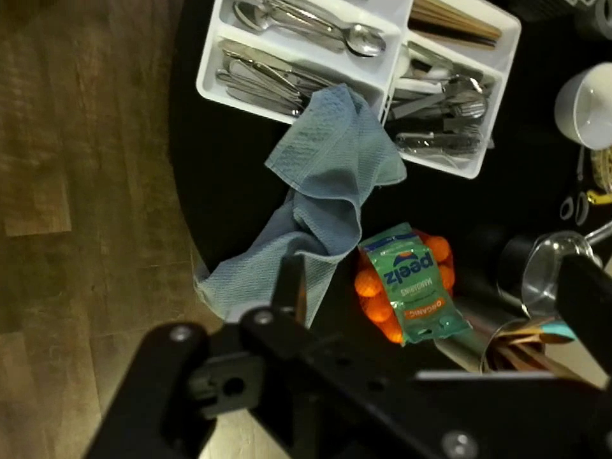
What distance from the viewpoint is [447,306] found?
29.72 inches

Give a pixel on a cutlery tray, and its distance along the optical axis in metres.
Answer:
(393, 70), 0.642 metres

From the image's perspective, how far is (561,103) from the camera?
0.83m

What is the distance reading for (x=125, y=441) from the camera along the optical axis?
0.266ft

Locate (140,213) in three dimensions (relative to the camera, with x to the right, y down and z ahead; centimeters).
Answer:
(-46.0, -4.5, 135.9)

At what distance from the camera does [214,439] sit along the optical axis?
1.65 meters

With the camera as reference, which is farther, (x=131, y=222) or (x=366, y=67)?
(x=131, y=222)

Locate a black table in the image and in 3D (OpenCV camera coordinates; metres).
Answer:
(236, 184), at (-0.099, -0.065, 0.685)

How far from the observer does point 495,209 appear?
87.2 cm

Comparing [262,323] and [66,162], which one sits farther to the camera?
[66,162]

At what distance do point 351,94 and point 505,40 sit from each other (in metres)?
0.28

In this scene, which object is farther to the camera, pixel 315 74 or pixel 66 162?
pixel 66 162

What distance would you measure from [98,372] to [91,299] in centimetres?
22.6

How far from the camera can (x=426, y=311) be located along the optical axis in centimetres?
75.5

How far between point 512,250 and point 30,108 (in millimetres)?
1182

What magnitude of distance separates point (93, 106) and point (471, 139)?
98.4cm

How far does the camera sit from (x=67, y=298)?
4.416ft

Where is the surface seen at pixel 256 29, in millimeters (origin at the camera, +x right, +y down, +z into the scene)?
(-62, -256, 606)

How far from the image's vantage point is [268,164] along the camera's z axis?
66.0 cm
